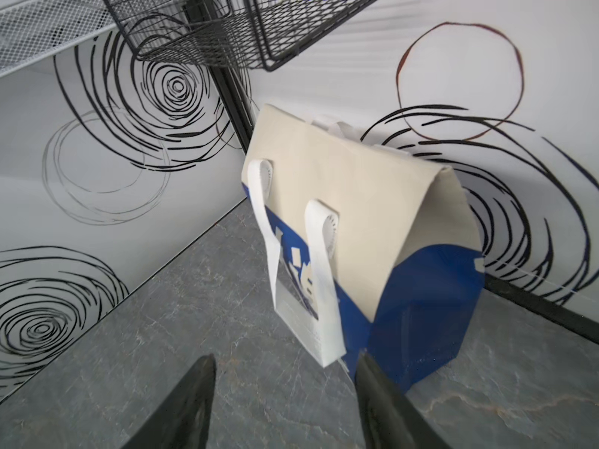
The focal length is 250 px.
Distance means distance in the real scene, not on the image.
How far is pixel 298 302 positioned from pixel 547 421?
0.825ft

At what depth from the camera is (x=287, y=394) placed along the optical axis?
1.001ft

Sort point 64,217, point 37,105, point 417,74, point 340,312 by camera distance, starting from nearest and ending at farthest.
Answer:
point 340,312, point 417,74, point 37,105, point 64,217

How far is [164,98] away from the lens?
463 millimetres

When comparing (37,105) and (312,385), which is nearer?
(312,385)

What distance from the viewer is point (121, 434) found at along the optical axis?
31.7 cm

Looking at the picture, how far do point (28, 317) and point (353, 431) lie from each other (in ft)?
1.896

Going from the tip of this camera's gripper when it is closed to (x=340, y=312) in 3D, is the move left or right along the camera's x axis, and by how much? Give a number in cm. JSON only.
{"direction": "right", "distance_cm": 3.1}

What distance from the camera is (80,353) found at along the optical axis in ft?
1.360

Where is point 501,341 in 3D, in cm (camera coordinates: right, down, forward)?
(22.2, 12.1, 29.2)

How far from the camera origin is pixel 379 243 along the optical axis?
0.125 metres

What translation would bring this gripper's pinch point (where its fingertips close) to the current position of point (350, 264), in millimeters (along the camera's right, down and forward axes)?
(33, -29, 49)

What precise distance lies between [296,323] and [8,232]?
498mm

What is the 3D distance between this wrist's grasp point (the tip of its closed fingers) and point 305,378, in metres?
0.251

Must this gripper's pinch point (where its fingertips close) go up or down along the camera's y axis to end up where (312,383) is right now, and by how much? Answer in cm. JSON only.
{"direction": "down", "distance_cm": 13.0}

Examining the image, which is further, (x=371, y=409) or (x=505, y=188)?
(x=505, y=188)

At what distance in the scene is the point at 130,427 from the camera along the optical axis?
0.320 metres

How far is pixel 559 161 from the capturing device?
25.0cm

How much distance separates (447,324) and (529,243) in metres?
0.189

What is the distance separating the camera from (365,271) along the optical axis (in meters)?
0.135

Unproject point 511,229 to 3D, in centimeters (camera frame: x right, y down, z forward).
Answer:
(25.3, 0.5, 31.6)

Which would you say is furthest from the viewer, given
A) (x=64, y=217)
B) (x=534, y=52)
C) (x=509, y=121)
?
(x=64, y=217)

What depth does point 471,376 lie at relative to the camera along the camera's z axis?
0.277 m

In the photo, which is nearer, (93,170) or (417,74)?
(417,74)

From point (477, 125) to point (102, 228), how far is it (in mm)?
610

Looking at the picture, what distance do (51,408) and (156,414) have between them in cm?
50.1

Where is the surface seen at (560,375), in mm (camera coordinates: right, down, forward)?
(256, 139, 263)
